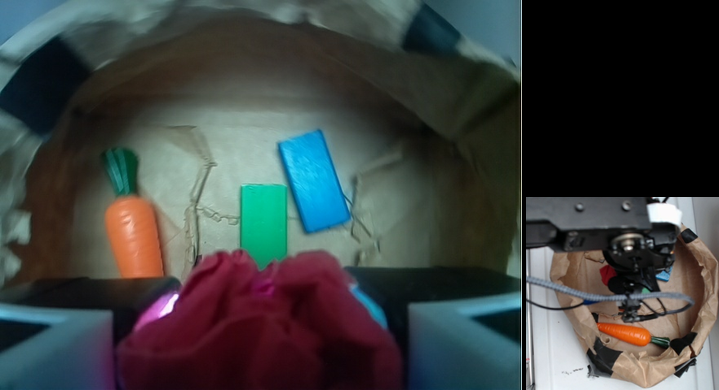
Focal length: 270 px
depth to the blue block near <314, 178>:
16.9 cm
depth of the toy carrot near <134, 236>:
16.1 cm
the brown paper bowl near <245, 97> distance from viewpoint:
18.5 cm
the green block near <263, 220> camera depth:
16.8 cm
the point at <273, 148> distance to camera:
18.5 cm
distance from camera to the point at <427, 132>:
17.5 cm
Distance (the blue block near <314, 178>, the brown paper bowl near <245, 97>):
7.4 cm
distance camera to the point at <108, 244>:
18.3 cm
